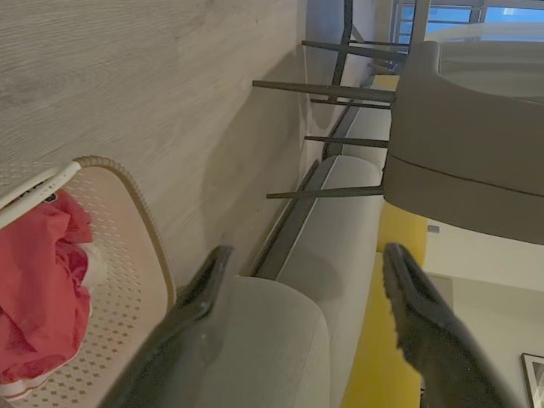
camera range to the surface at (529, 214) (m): 0.874
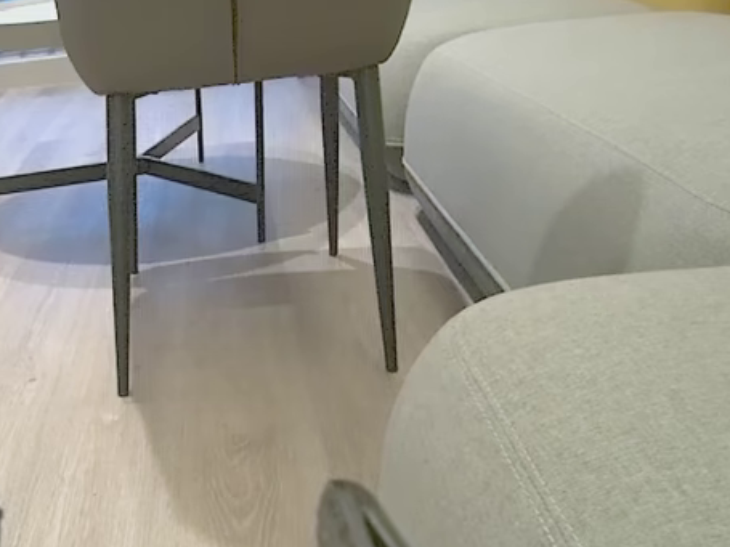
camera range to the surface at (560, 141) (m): 1.010
